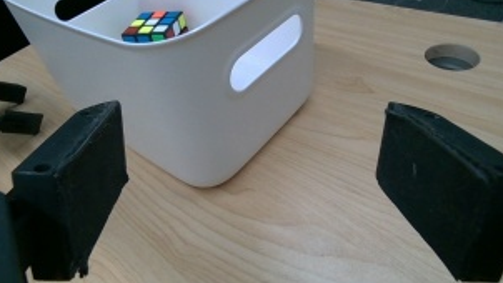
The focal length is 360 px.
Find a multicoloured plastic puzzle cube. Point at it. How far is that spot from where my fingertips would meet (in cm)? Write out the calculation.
Where the fingertips would meet: pixel (251, 132), depth ≈ 11.2 cm
Multicoloured plastic puzzle cube: pixel (157, 24), depth ≈ 41.4 cm
Forward = object depth - fingertip depth = 41.4 - 11.2 = 30.2 cm
Right of the fingertips ≈ -8.3 cm
Down from the fingertips ≈ -10.6 cm
Distance = √(forward² + right² + down²) = √(30.2² + (-8.3)² + (-10.6)²) = 33.1 cm
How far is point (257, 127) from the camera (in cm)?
29.2
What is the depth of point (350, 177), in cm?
28.8
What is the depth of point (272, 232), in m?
0.265
